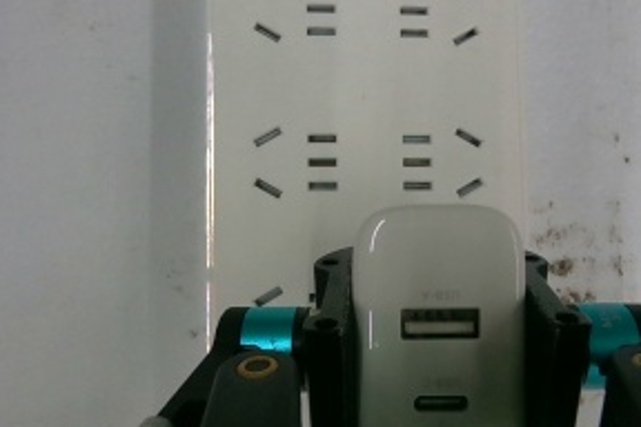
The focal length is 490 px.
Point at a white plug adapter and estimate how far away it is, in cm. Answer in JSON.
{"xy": [437, 254], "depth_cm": 8.5}
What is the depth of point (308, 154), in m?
0.128
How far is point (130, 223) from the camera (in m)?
0.151
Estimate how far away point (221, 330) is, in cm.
8.4
